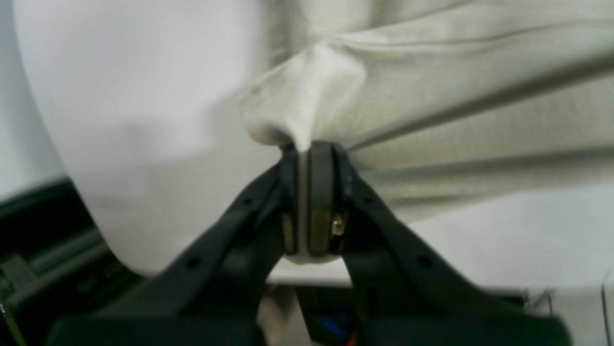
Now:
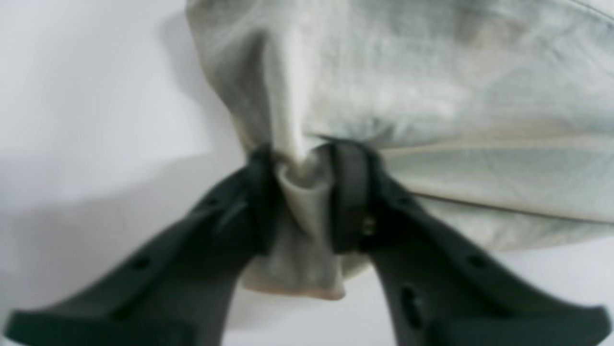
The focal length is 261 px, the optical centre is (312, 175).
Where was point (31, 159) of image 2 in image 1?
[154, 150]
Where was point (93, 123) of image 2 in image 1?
[175, 128]
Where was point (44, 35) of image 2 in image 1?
[141, 82]
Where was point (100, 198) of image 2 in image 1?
[188, 168]
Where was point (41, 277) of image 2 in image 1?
[174, 209]
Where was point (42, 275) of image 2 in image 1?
[174, 208]
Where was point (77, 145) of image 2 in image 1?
[171, 141]
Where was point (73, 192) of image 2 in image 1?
[176, 165]
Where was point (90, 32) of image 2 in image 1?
[160, 77]
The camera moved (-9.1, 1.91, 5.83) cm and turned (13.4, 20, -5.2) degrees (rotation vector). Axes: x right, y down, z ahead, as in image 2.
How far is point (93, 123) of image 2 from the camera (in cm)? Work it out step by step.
Match in image 1: (175, 128)
Lens distortion: small
Corrected for the turn = (175, 128) rotated by (-13.4, -20, 5.2) degrees = (35, 165)
Parallax in x = 35 − 93 = -58 px
Pixels from centre = 35 − 312 = -277 px
Depth = (focal length × move right − pixels from centre × move ahead) ÷ parallax = (261 × (-9.1) − (-277) × 5.83) ÷ (-58) = (-2375.1 − (-1614.91)) ÷ (-58) = -760.19 ÷ (-58) = 13.1 cm
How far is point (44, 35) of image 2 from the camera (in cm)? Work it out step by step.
Match in image 1: (141, 82)
Lens distortion: too large to triangulate
Depth by eye ≈ 13.2 cm
